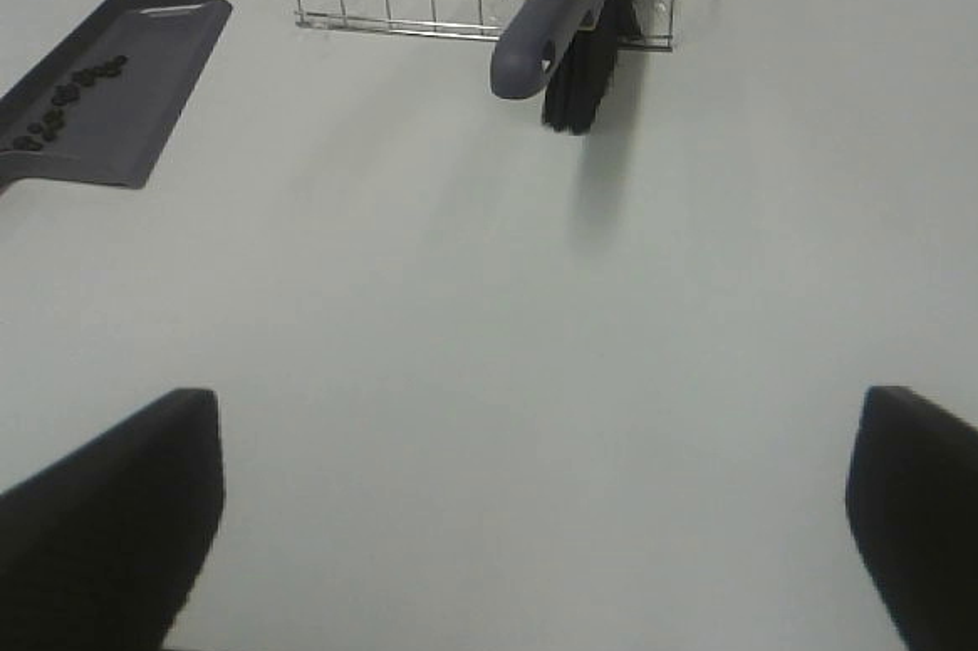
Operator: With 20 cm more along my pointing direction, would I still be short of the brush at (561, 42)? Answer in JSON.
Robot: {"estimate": true}
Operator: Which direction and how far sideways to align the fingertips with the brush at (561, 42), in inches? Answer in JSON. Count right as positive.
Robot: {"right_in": 0.8}
